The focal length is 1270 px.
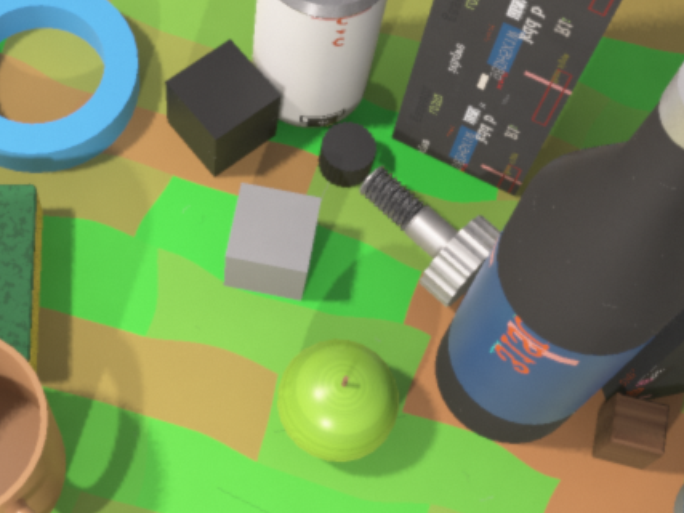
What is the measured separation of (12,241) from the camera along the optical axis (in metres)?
0.642

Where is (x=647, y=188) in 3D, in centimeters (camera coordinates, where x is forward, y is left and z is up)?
(44.1, -10.3, 2.3)

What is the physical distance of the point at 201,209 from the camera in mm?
696

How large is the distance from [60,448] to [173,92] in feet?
0.642

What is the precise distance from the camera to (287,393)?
0.619 meters

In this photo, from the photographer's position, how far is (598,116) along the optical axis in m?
0.743

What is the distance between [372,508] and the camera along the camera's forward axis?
645 millimetres

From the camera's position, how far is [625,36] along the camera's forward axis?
2.512 feet

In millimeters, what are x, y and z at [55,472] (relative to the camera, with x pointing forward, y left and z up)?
(599, 136, -103)

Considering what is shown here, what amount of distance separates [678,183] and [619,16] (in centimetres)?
36.3

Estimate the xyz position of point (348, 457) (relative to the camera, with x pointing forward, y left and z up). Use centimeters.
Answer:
(62.1, -0.3, -9.7)

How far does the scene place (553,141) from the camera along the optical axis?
0.734 metres

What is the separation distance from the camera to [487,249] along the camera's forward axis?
25.68 inches

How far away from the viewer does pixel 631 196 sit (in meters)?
0.450
